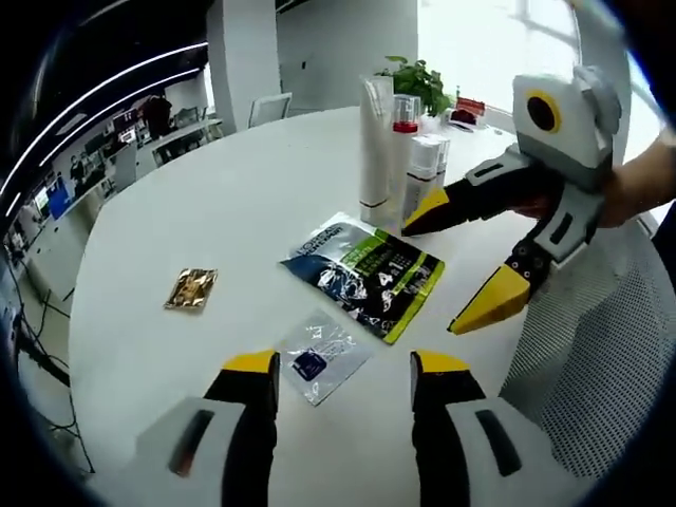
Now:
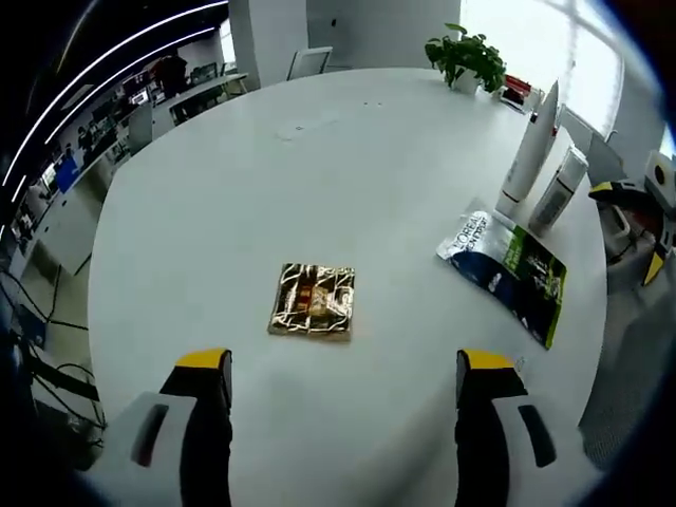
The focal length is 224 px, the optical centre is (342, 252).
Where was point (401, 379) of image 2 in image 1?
[223, 343]
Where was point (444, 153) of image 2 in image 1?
[334, 181]
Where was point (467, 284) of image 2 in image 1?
[296, 280]
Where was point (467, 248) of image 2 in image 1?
[307, 253]
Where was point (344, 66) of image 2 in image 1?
[312, 108]
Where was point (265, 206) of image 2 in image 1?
[186, 235]
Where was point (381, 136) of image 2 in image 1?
[286, 175]
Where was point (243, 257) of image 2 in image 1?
[165, 266]
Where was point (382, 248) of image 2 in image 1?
[241, 257]
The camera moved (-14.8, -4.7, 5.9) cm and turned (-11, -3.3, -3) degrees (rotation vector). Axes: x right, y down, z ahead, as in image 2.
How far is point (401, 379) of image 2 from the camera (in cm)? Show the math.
Match in image 1: (223, 343)
Lens distortion: too large to triangulate
Depth by eye ≈ 13.7 cm
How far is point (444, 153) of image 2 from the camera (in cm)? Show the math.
Match in image 1: (334, 181)
Lens distortion: too large to triangulate
Depth by eye ≈ 30.7 cm
